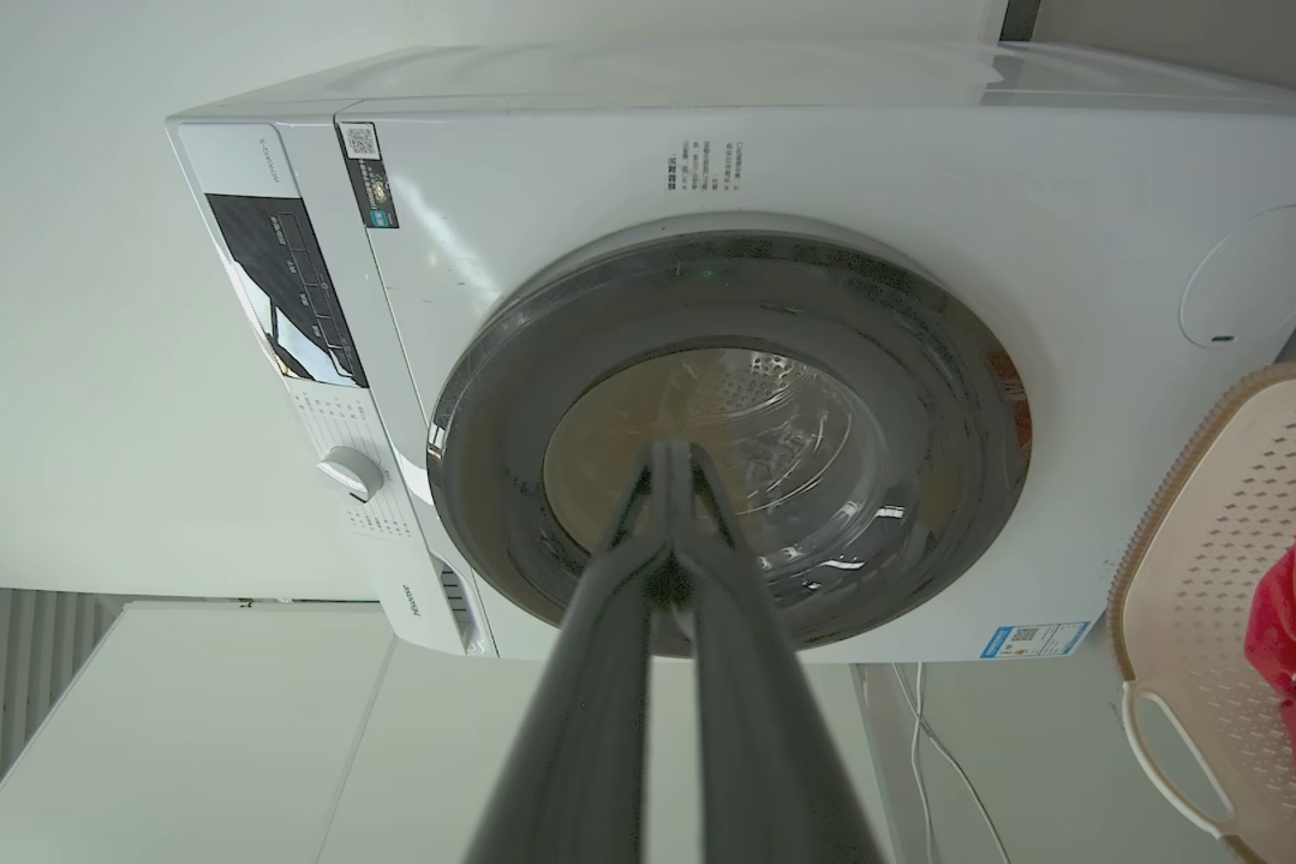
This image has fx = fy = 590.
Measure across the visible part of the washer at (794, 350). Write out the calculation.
Physical size ≈ 82.4 cm
Opposite edges: (263, 346), (1274, 354)
Size in the image = sqrt((1274 - 263)^2 + (354 - 346)^2) = 1011 px
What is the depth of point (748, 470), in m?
0.59
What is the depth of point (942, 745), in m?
1.15
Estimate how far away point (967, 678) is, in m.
1.04
